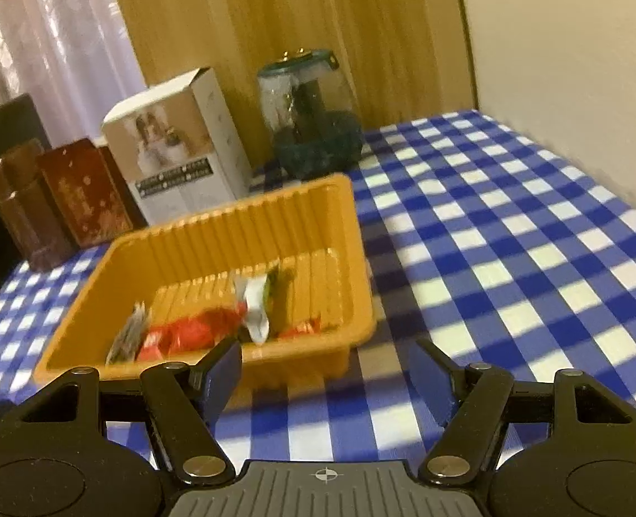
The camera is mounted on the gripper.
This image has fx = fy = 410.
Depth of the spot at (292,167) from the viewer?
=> Depth: 21.8in.
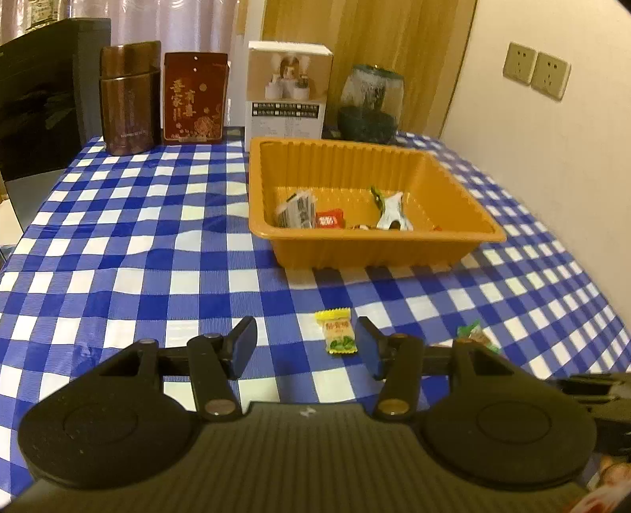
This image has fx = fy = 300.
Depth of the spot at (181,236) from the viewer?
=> Depth: 11.6in.
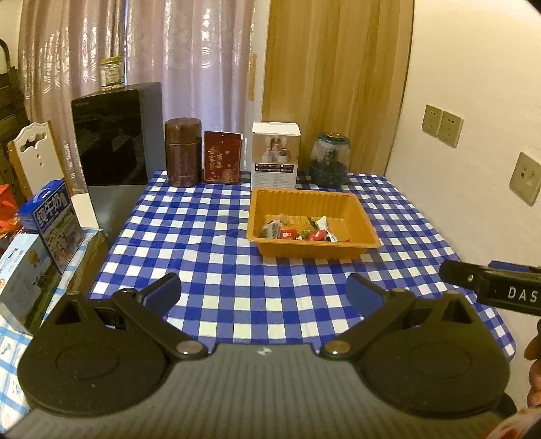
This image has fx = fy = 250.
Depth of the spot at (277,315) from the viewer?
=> Depth: 16.0in.
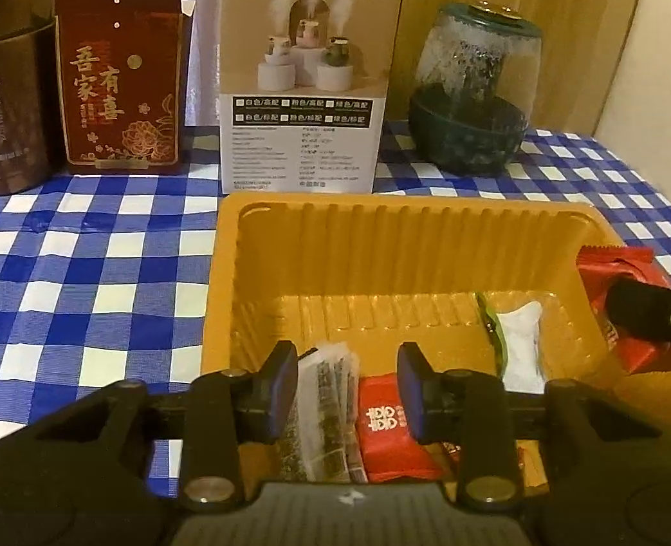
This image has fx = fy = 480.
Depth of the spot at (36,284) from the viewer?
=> Depth: 11.3in.
